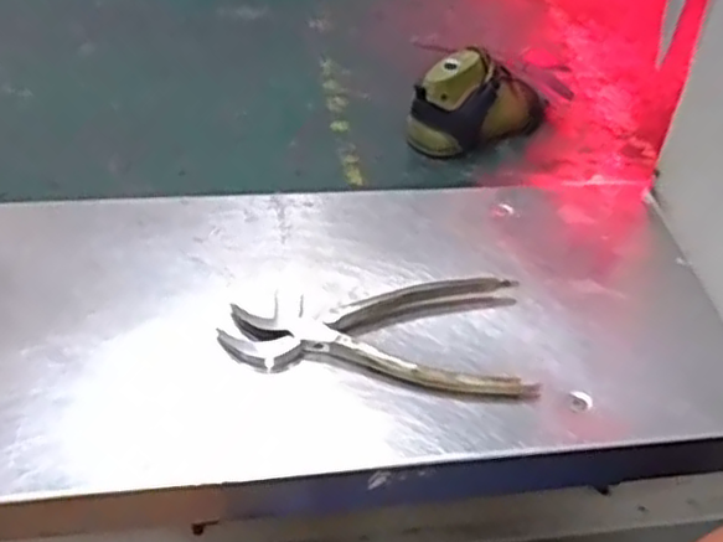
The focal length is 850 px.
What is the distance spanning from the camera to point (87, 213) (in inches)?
24.15

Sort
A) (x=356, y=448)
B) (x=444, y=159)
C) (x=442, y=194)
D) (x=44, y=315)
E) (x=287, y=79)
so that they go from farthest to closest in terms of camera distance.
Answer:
(x=287, y=79) > (x=444, y=159) > (x=442, y=194) > (x=44, y=315) > (x=356, y=448)

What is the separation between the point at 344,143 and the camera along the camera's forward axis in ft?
2.43

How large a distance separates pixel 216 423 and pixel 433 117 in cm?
33.6

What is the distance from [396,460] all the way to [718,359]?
0.23 meters

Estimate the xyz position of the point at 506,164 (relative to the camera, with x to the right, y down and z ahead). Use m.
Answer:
(0.124, -0.091, 0.726)

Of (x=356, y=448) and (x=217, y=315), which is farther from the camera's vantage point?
(x=217, y=315)

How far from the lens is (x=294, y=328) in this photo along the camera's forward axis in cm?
53.4

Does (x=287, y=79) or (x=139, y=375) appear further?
(x=287, y=79)

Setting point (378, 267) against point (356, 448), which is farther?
point (378, 267)

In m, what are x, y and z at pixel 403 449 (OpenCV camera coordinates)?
(0.024, 0.102, 0.479)

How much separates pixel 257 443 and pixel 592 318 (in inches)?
9.56

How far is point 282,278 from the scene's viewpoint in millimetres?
564

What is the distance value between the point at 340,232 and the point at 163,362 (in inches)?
6.40

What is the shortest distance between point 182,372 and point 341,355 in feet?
0.32

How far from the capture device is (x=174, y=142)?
724 mm

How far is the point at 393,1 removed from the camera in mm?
954

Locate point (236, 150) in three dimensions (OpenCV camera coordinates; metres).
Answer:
(-0.106, -0.102, 0.722)

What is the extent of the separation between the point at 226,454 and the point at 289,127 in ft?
1.18

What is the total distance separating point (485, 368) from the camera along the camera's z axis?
0.53 m

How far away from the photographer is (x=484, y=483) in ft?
1.62

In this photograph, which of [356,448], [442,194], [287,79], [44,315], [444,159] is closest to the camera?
[356,448]

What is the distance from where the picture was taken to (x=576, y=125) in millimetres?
777
